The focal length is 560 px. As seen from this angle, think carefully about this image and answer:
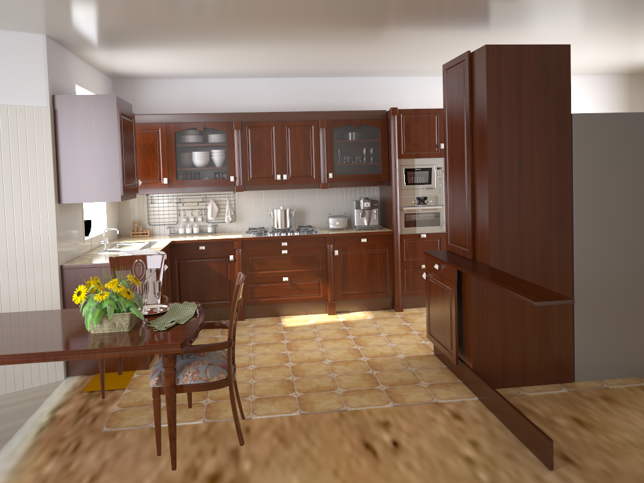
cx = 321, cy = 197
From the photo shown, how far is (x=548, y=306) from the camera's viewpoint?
3589mm

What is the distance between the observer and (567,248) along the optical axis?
3590 mm

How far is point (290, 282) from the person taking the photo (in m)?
5.50

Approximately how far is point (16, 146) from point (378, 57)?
3029 millimetres

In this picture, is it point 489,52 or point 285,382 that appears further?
point 285,382

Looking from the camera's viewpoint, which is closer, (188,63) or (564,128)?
(564,128)

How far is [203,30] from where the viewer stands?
12.8 ft

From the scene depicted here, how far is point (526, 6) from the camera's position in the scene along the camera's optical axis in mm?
3557

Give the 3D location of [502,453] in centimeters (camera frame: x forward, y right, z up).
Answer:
(279, 90, -129)

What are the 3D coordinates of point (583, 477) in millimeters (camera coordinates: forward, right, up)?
(2556, 1201, -1287)

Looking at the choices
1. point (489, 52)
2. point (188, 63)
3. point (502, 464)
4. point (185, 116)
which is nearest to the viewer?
point (502, 464)

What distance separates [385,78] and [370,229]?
66.7 inches

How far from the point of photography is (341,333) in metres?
4.88

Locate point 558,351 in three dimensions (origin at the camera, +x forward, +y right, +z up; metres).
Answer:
(3.61, 1.53, -1.00)

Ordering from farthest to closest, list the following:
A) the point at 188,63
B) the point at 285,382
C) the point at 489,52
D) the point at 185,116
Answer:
the point at 185,116
the point at 188,63
the point at 285,382
the point at 489,52

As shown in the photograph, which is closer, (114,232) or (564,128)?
(564,128)

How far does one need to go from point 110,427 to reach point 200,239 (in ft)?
7.60

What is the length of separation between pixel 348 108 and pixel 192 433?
3.89 metres

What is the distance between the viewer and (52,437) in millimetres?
3110

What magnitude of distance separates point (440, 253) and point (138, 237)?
3166 mm

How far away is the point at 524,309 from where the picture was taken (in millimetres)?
3568

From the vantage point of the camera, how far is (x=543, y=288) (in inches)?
112

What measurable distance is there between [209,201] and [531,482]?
165 inches
